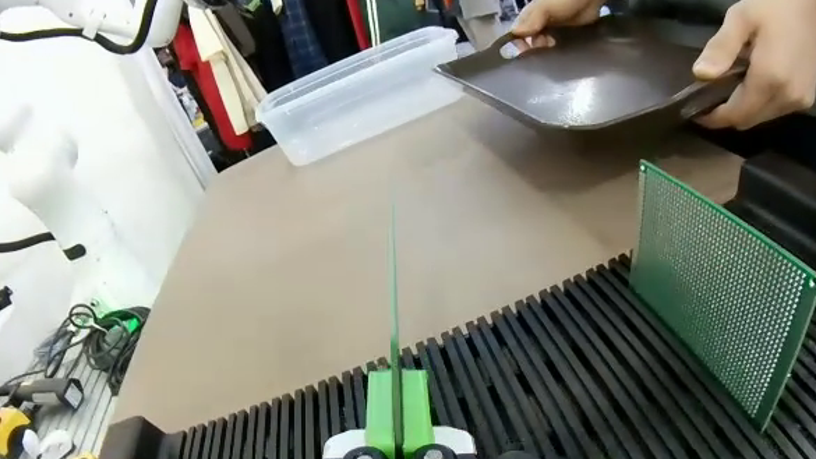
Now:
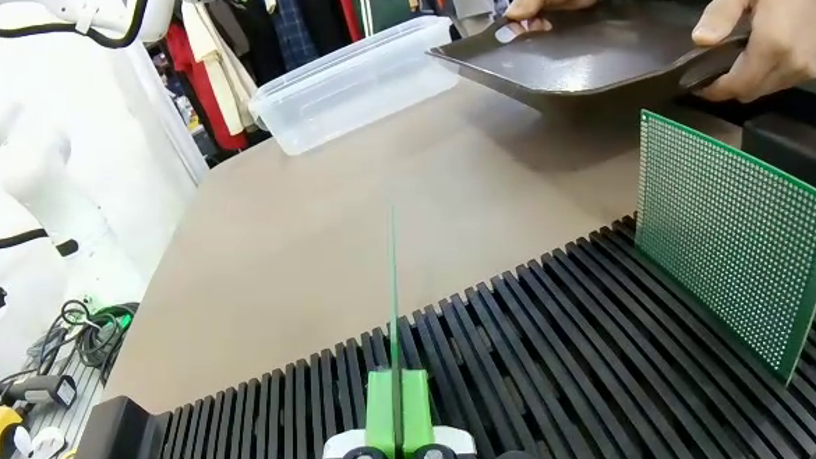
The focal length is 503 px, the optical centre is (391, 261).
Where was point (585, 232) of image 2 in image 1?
[582, 269]
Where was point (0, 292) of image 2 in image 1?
[6, 291]
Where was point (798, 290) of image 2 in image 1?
[776, 350]
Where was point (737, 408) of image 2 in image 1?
[712, 452]
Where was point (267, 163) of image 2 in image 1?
[273, 173]
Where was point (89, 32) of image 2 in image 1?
[97, 38]
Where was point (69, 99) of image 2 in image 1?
[75, 97]
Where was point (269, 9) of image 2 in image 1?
[276, 10]
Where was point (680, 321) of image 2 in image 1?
[666, 365]
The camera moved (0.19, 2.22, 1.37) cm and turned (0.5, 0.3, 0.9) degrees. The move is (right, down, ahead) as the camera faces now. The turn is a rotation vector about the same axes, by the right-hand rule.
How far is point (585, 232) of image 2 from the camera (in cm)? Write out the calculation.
In image 1: (582, 269)
Lens distortion: too large to triangulate
Depth ≈ 29.7 cm
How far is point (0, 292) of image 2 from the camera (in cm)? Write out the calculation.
In image 1: (6, 291)
Lens distortion: too large to triangulate
Depth ≈ 103.3 cm
